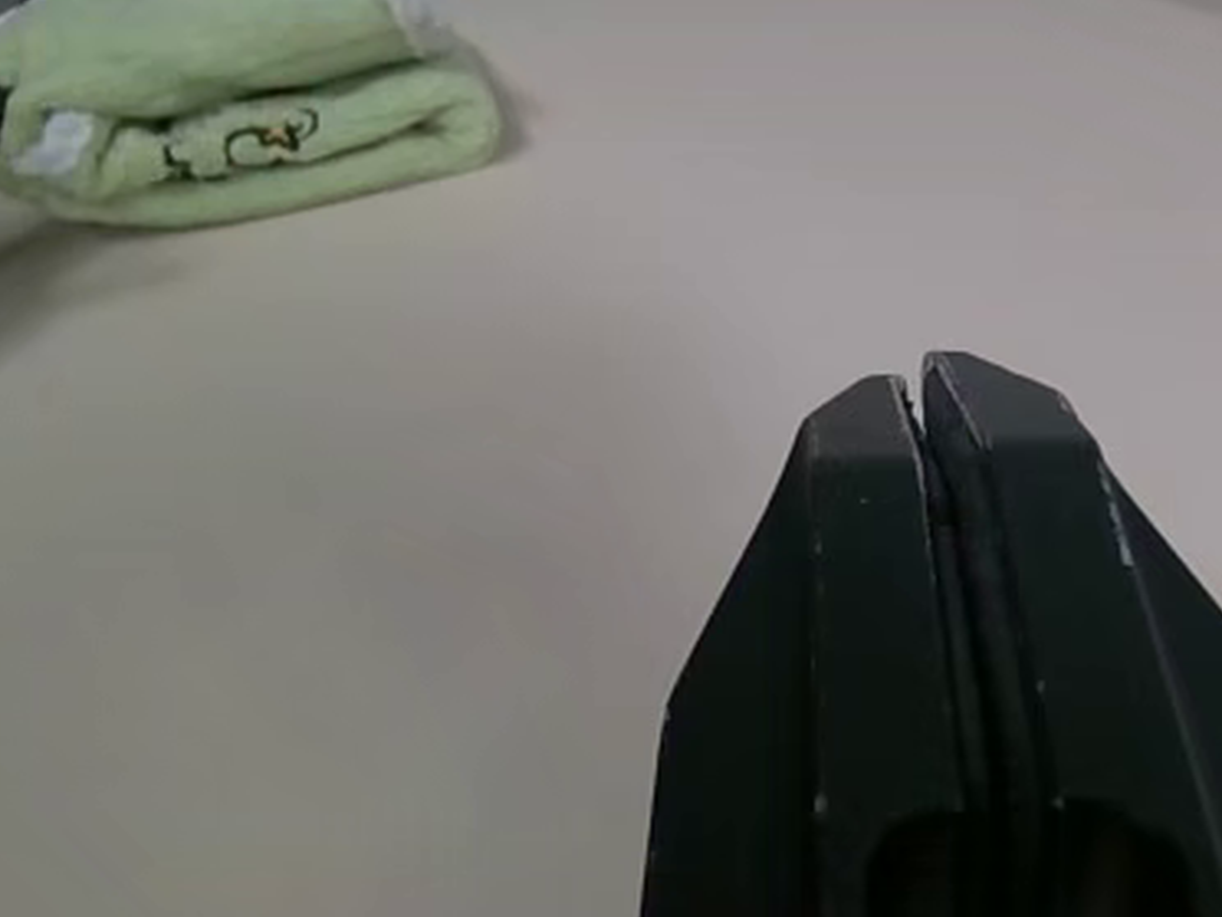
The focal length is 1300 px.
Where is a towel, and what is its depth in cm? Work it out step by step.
Pixel: (264, 83)
Edges: (5, 130), (468, 48)
Size in pixels = √((468 − 5)² + (130 − 48)²) = 470 px
Actual size ≈ 13.7 cm
Depth = focal length × actual size / size in pixels = 1300 × 13.7 / 470 = 37.9 cm
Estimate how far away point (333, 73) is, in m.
0.407
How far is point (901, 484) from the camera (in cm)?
7.4
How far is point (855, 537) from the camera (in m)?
0.070
